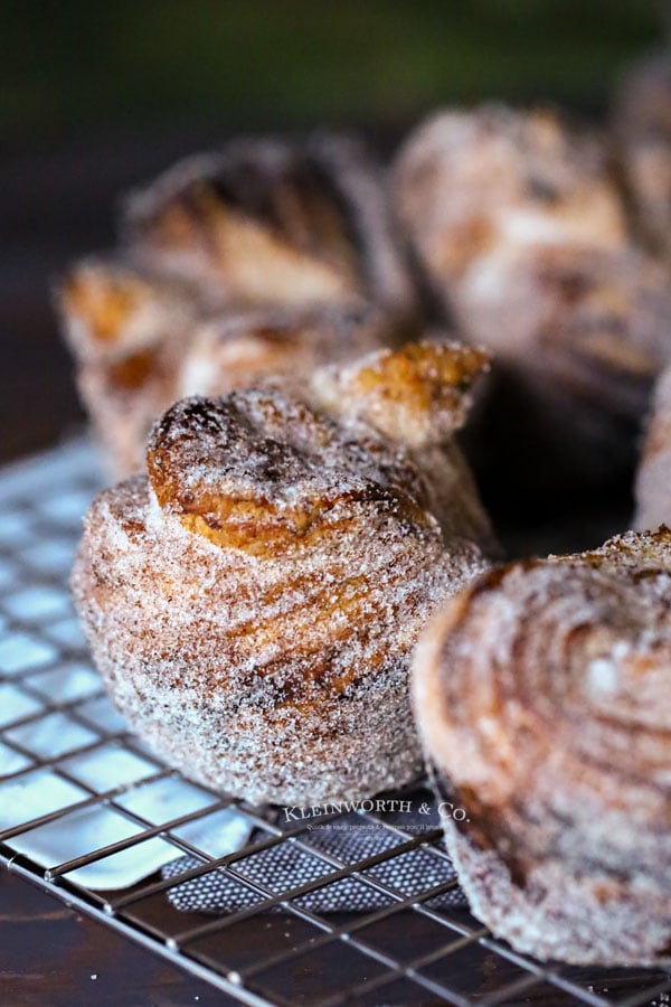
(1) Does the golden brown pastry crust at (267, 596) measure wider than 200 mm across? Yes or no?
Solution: no
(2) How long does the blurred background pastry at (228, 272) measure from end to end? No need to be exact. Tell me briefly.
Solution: Best guess, 83 mm.
